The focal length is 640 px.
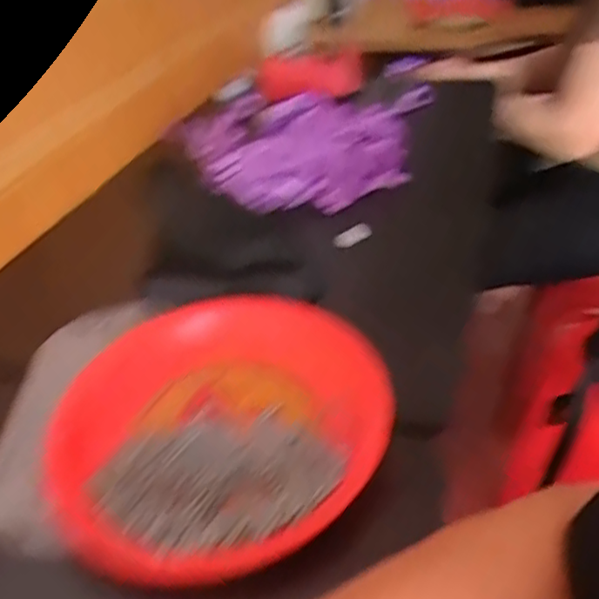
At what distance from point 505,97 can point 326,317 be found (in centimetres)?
70.5

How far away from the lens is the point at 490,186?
1186mm

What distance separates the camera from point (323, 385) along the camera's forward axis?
1.495 feet

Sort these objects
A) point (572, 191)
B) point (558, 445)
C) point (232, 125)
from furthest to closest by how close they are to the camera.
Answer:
point (572, 191) → point (232, 125) → point (558, 445)

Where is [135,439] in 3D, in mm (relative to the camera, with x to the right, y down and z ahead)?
(-111, 95, 432)

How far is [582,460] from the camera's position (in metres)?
0.86

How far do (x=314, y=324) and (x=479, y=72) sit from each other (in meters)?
0.86

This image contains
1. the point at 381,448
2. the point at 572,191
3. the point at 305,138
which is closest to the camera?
the point at 381,448

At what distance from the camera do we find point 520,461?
925mm

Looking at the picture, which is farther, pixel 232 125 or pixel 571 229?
pixel 571 229

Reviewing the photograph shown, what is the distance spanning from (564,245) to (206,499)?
99.5cm

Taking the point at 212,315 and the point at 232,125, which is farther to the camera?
the point at 232,125

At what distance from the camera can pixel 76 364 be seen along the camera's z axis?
0.52m

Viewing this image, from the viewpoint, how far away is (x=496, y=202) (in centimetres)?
120.1

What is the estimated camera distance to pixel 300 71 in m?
1.00

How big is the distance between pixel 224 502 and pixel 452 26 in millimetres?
1262

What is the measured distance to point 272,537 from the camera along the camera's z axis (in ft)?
1.21

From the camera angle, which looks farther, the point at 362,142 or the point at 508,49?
the point at 508,49

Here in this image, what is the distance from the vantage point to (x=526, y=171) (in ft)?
3.62

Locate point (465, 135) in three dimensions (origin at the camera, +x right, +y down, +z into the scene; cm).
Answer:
(29.5, -29.2, 113.7)

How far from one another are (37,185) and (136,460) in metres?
0.55

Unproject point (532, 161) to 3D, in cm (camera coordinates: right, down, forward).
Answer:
(39.2, -23.3, 107.6)

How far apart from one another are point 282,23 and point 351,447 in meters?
1.38
